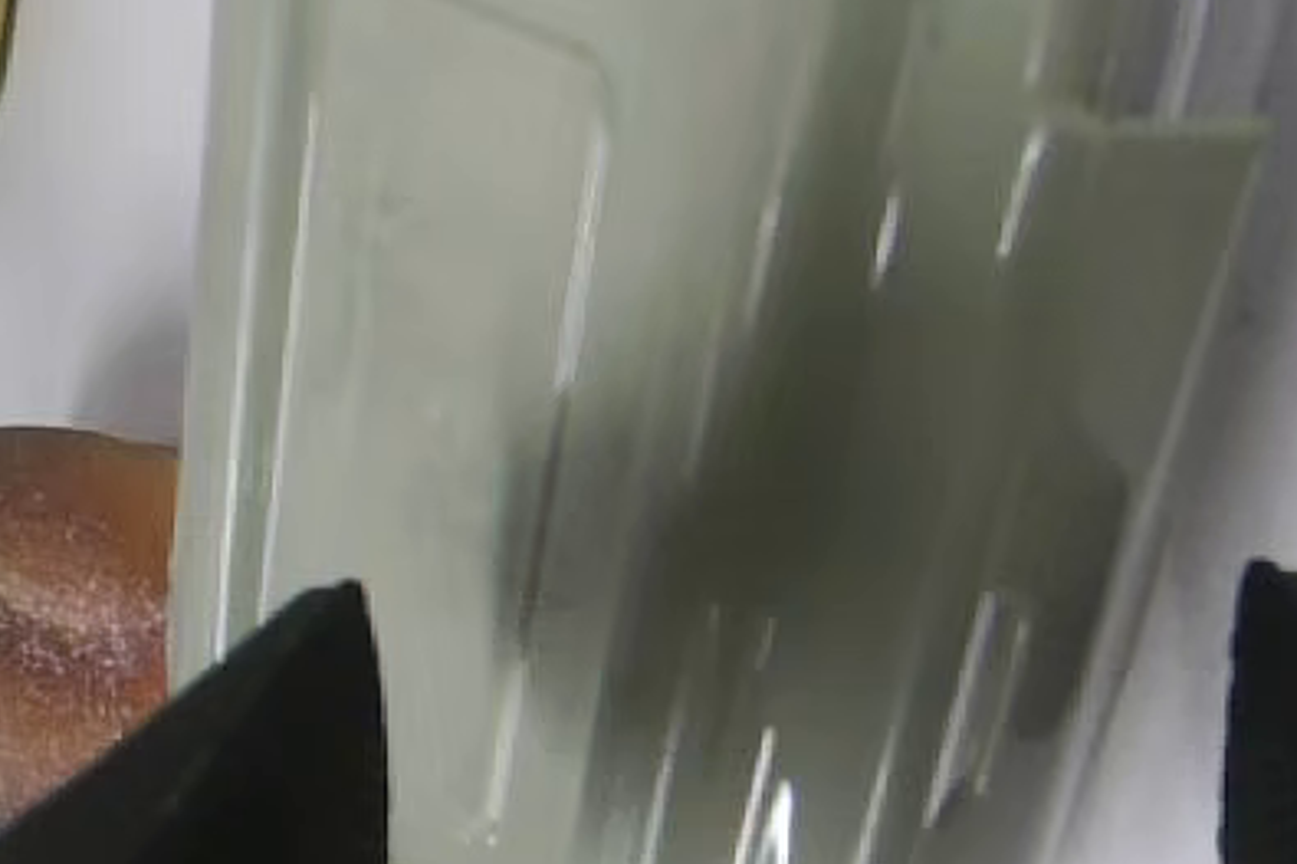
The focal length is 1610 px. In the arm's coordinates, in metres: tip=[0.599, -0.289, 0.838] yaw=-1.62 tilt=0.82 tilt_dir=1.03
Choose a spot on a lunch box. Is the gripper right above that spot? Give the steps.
Lunch box: pixel (674, 376)
Going straight down, the gripper lands at: (799, 684)
Error right in the image: about -0.002 m
Error up in the image: about 0.024 m
Image right, in the arm's axes = (cos(yaw), sin(yaw)) = (cos(-1.62), sin(-1.62)) = (-0.049, -0.999)
Image up, in the arm's axes = (-sin(yaw), cos(yaw)) = (0.999, -0.049)
Move = error right * image right + error up * image up = -0.002 * (-0.049, -0.999) + 0.024 * (0.999, -0.049) = (0.024, 0.001) m
Goal = tip + move = (0.599, -0.289) + (0.024, 0.001) = (0.623, -0.288) m
Length of the move = sqrt(0.024^2 + 0.001^2) = 0.024 m
Lined up (within 0.02 m)? 0.024 >= 0.02, so no
